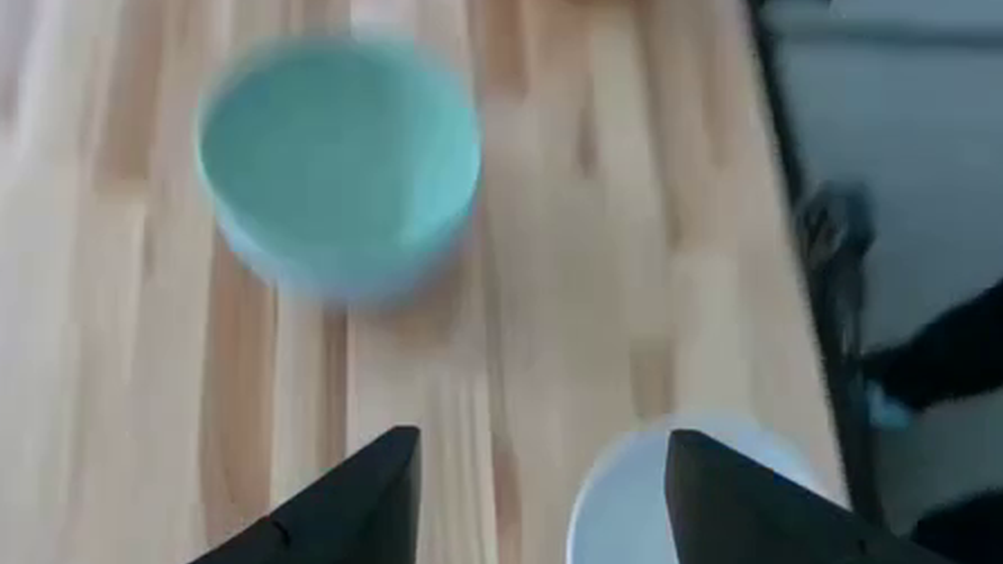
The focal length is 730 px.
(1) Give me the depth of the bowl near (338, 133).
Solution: The depth is 0.426 m.
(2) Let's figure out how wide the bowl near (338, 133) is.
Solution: 0.143 m
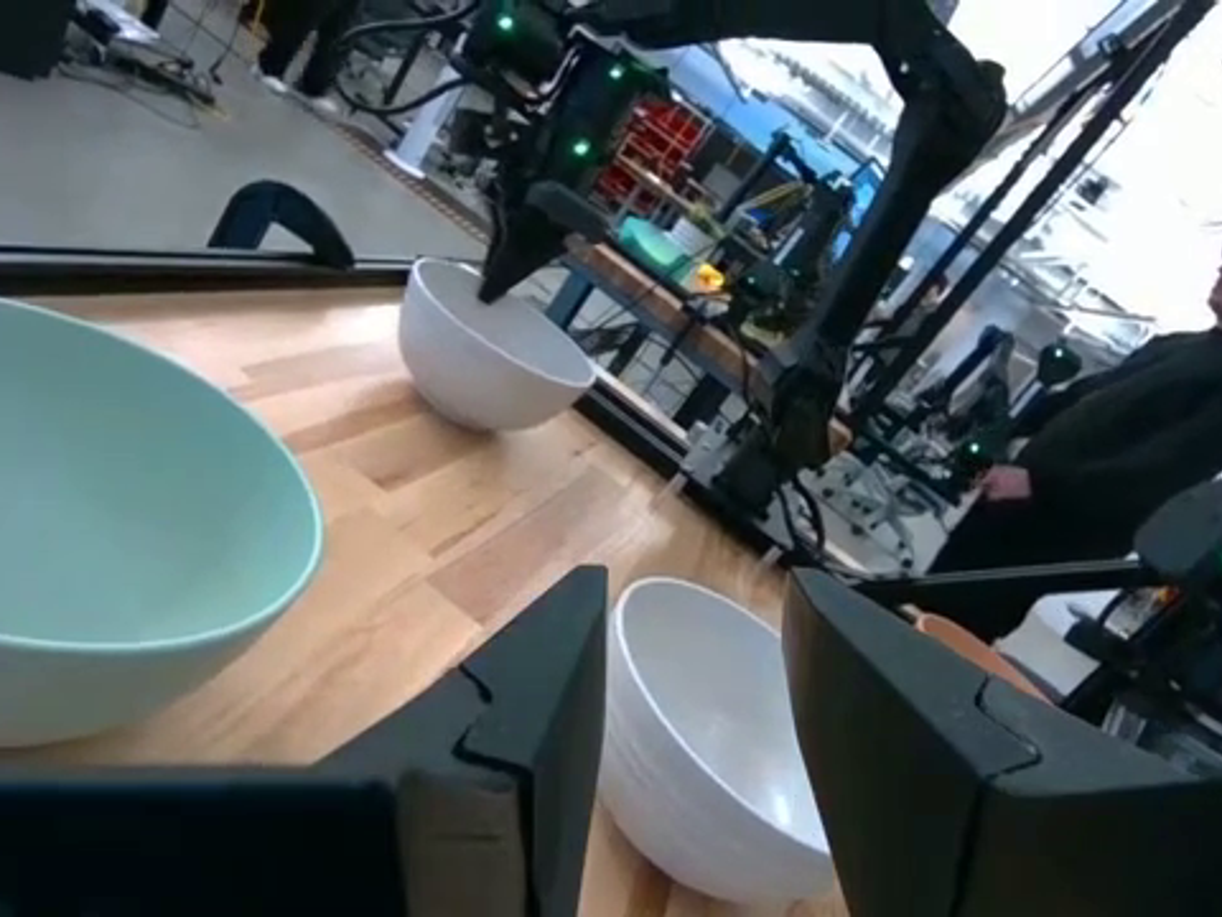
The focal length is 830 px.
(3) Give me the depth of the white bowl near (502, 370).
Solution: The depth is 0.564 m.
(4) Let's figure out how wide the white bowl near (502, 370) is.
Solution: 0.133 m
